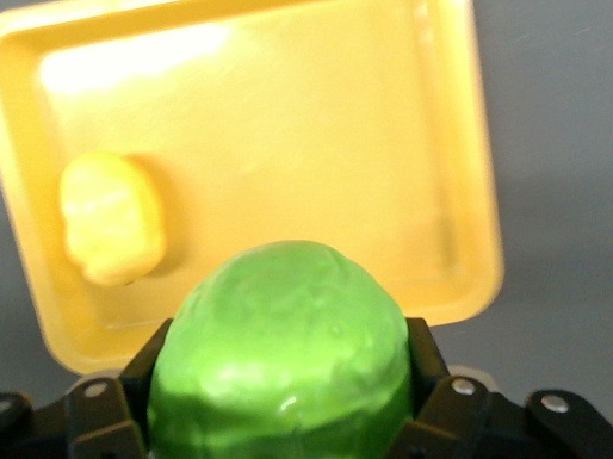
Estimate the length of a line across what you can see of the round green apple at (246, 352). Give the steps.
Actual size ≈ 6.8 cm
Opposite edges: (159, 352), (408, 352)
Apparent size = 408 − 159 = 249 px
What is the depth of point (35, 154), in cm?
31.6
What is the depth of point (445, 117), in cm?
32.4
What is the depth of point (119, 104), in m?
0.328
